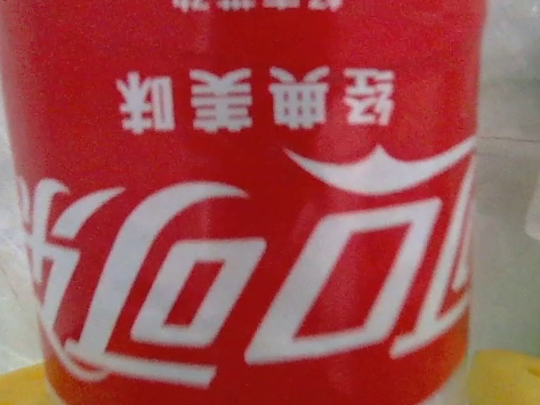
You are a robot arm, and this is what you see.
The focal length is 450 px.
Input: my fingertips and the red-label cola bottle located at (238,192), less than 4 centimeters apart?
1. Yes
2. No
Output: 2
